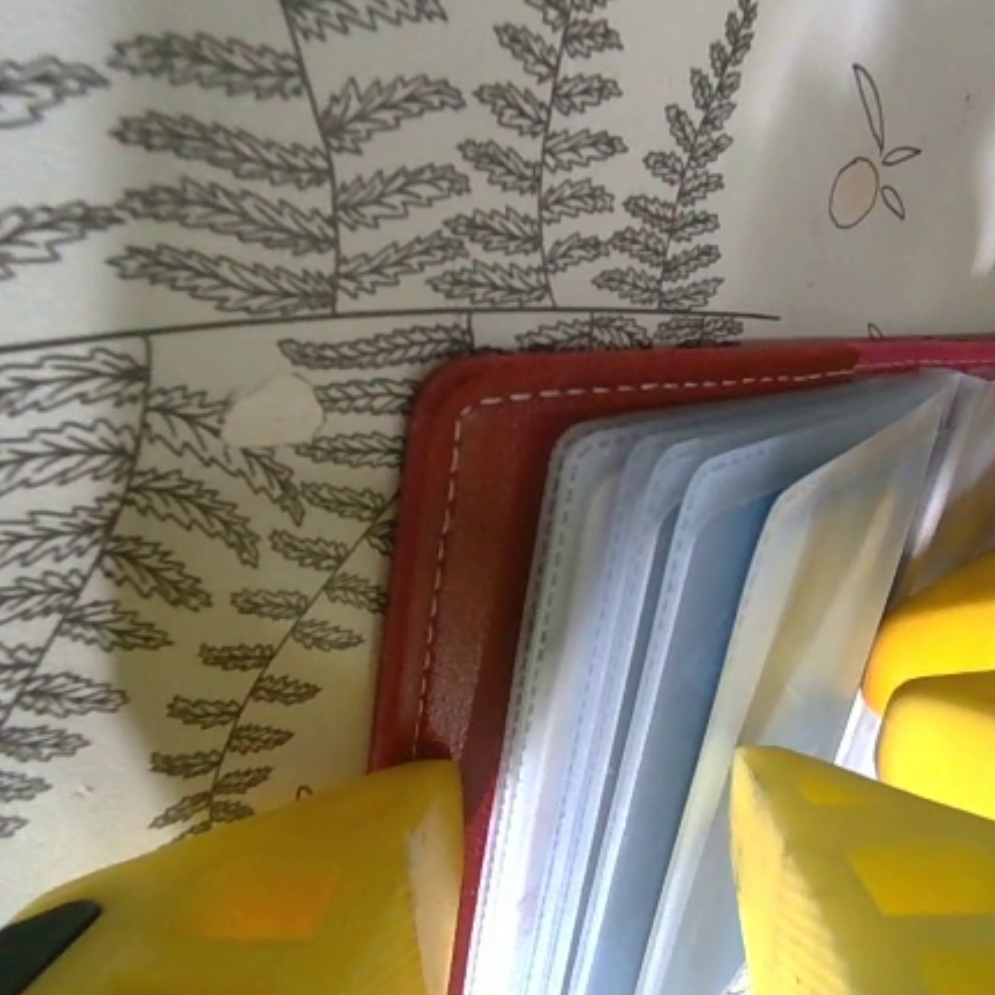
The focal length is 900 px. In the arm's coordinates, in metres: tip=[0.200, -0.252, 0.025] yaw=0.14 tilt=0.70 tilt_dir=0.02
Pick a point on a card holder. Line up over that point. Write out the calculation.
Card holder: pixel (437, 582)
Going straight down, the gripper lands at: (582, 785)
Gap right in the picture ≈ -0.010 m
Gap up in the picture ≈ 0.028 m
Picture right, in the arm's axes = (cos(yaw), sin(yaw)) = (cos(0.14), sin(0.14)) = (0.990, 0.140)
Picture up, in the arm's axes = (-sin(yaw), cos(yaw)) = (-0.140, 0.990)
Move = gap right × picture right + gap up × picture up = -0.010 × (0.990, 0.140) + 0.028 × (-0.140, 0.990) = (-0.014, 0.026) m
Target = tip + move = (0.200, -0.252) + (-0.014, 0.026) = (0.186, -0.226) m
Length of the move = √((-0.014)² + 0.026²) = 0.030 m
Lined up before the move (within 0.02 m)? 0.030 ≥ 0.02, so no
